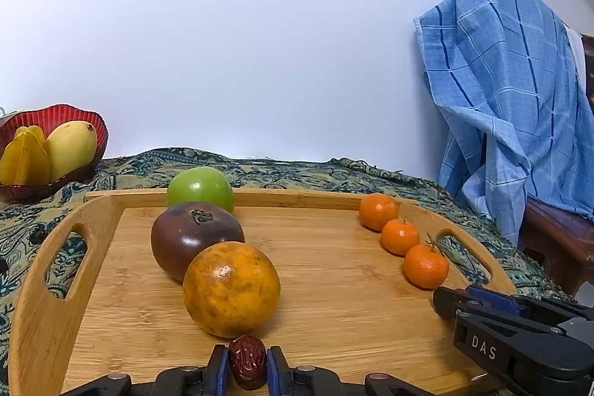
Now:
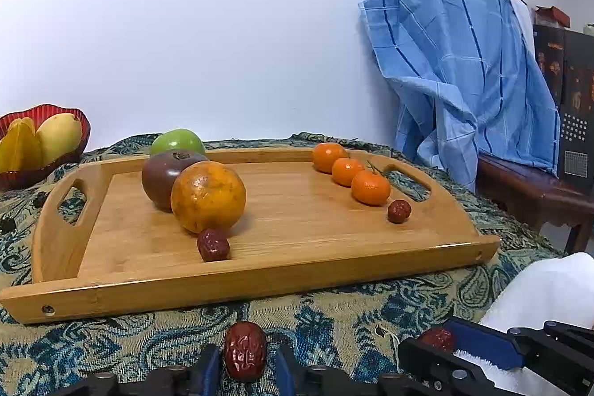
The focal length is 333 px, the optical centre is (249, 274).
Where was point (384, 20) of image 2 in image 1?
[439, 40]
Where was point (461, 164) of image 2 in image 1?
[509, 212]
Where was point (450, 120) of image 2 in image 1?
[502, 161]
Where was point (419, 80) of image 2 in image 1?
[473, 113]
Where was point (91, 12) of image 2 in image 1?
[120, 4]
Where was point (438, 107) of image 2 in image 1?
[490, 144]
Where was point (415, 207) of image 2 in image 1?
hidden
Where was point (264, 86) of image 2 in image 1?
[305, 101]
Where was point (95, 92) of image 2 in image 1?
[119, 93]
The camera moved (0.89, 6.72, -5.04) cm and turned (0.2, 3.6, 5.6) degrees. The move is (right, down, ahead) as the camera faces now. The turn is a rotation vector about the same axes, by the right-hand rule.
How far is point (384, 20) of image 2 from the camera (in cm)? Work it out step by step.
Same point in image 1: (439, 40)
Lens distortion: too large to triangulate
Estimated depth ≈ 59.6 cm
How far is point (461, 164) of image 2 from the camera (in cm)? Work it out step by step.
Same point in image 1: (509, 212)
Lens distortion: too large to triangulate
Estimated depth ≈ 58.4 cm
